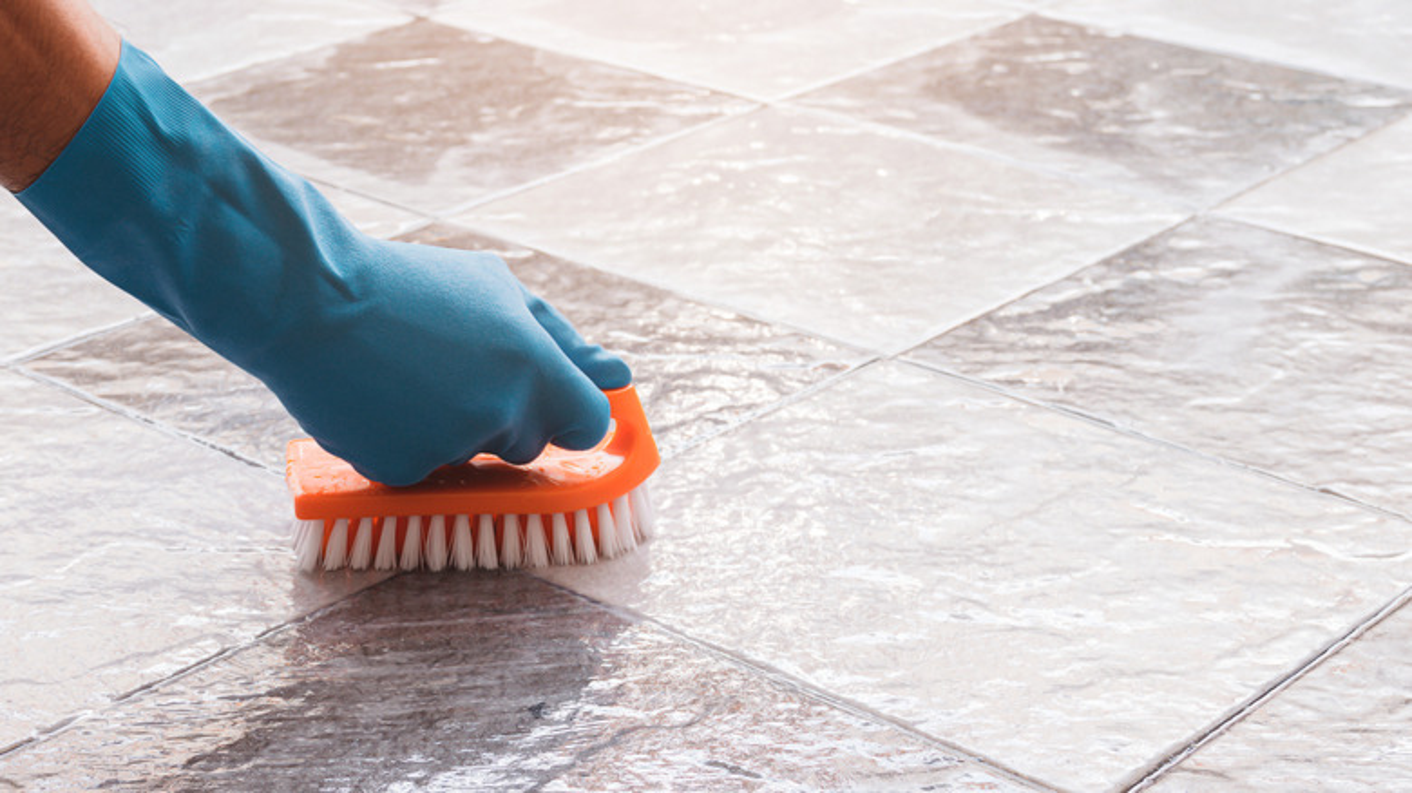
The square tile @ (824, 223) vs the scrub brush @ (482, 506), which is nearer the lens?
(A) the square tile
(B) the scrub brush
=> (B)
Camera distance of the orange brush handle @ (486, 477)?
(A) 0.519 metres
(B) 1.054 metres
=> (B)
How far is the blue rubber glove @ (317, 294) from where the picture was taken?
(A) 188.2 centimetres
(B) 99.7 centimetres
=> (B)
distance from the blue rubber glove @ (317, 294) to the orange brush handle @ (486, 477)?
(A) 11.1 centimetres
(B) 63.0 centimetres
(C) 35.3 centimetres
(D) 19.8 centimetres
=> (A)
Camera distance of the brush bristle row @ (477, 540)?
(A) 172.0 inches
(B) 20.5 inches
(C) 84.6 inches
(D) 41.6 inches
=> (D)
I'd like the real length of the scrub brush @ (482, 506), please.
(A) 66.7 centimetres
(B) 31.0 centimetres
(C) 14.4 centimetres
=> (C)
